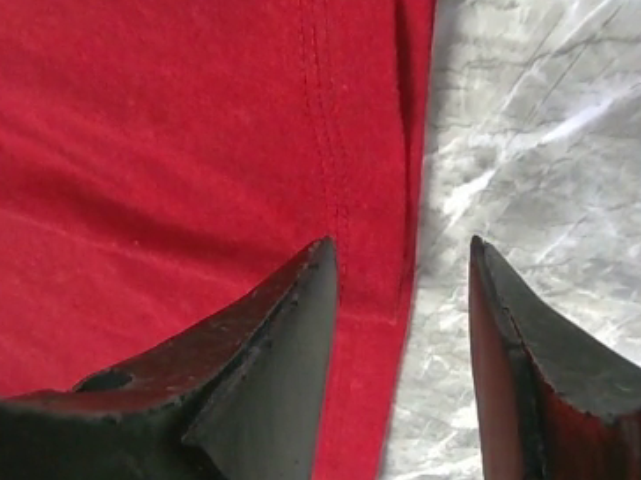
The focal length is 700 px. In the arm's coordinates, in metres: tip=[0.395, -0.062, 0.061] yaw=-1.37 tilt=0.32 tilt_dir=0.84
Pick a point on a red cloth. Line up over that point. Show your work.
Red cloth: pixel (118, 95)
Where the gripper would land: (441, 137)
Gap right in the picture: about -0.090 m
Gap up in the picture: about 0.007 m
Picture right, in the arm's axes = (cos(yaw), sin(yaw)) = (cos(-1.37), sin(-1.37)) = (0.199, -0.980)
Picture up, in the arm's axes = (-sin(yaw), cos(yaw)) = (0.980, 0.199)
Move = gap right * picture right + gap up * picture up = -0.090 * (0.199, -0.980) + 0.007 * (0.980, 0.199) = (-0.011, 0.090) m
Target = tip + move = (0.395, -0.062) + (-0.011, 0.090) = (0.384, 0.028) m
Length of the move = sqrt((-0.011)^2 + 0.090^2) = 0.091 m
Already lined up (within 0.02 m)? 0.091 >= 0.02, so no
